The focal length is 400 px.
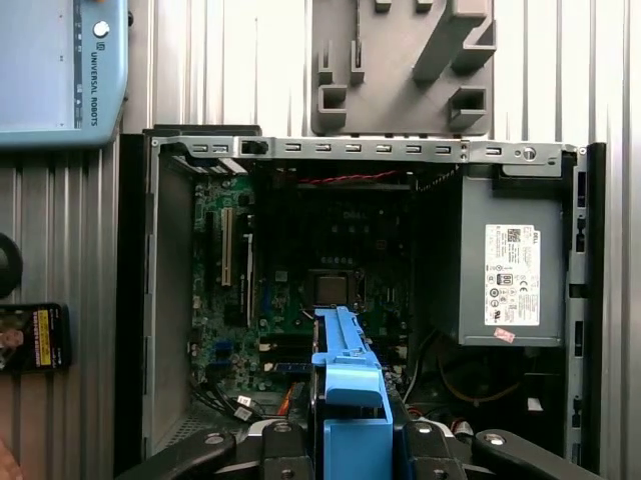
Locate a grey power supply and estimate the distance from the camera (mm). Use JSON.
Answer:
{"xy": [506, 261], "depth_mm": 302}

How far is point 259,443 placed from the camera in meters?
0.11

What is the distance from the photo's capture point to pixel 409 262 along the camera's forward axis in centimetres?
44.6

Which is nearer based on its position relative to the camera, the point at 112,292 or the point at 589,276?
the point at 589,276

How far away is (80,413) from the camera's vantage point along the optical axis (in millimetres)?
463

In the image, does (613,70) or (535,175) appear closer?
(535,175)

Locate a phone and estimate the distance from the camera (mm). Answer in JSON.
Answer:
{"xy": [35, 337], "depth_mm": 450}

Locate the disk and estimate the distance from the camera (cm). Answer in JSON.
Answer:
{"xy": [347, 365], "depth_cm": 13.5}

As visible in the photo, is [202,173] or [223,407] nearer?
[223,407]

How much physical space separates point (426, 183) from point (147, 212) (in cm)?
26.5

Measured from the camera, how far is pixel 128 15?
0.46m

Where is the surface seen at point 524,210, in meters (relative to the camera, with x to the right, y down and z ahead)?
(0.156, -0.026, 0.301)

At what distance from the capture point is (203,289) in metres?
0.45

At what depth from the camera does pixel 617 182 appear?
45.7 cm

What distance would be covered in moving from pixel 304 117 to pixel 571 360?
1.160 ft

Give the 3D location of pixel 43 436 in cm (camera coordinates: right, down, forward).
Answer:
(-32.8, 22.7, 46.3)

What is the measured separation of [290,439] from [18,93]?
0.52 m

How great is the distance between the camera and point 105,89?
1.385 feet

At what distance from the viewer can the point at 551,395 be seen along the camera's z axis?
30.2 centimetres

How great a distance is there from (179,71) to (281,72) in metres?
0.12
